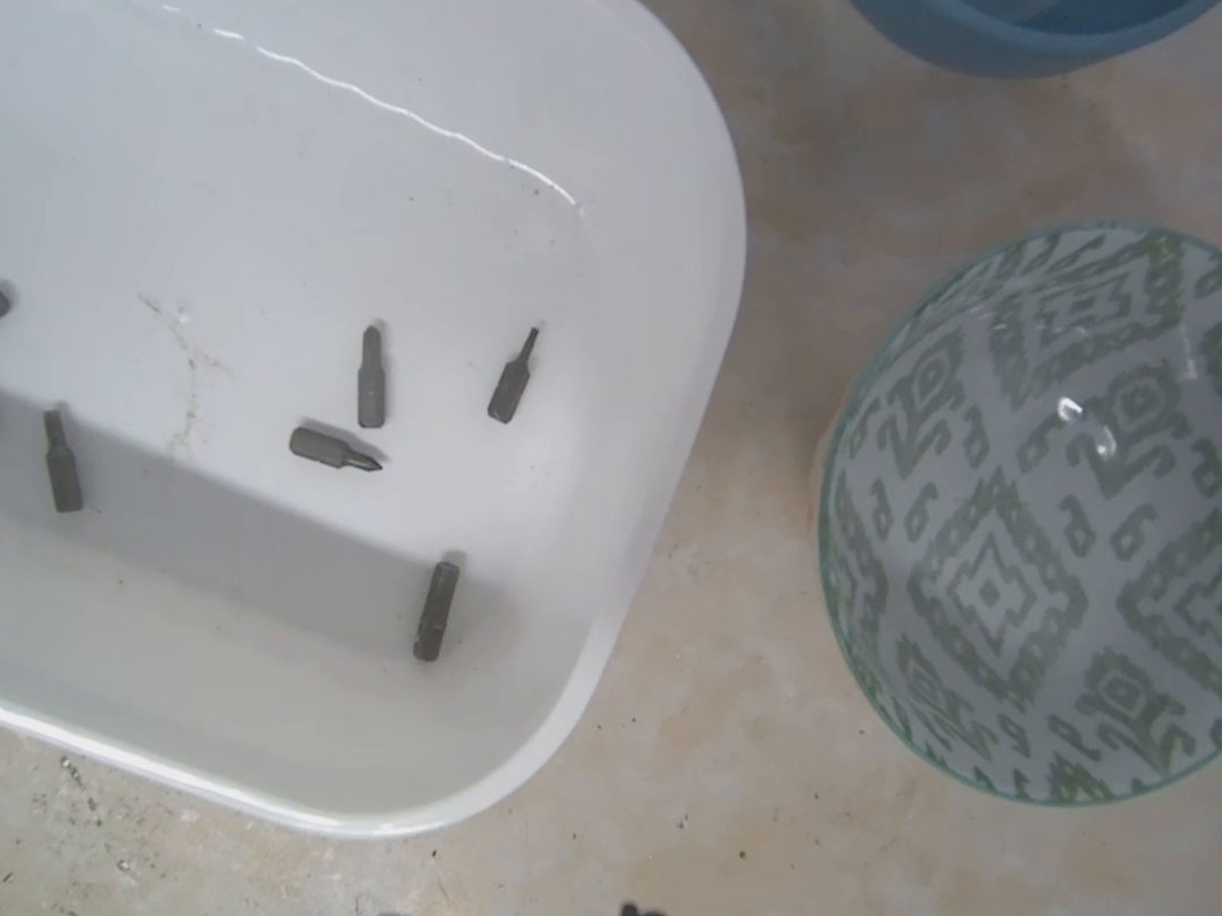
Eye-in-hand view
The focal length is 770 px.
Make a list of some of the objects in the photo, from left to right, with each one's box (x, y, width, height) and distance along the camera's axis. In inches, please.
gray screwdriver bit: [45, 409, 38, 103], 8.0 in
gray screwdriver bit: [413, 561, 47, 100], 8.3 in

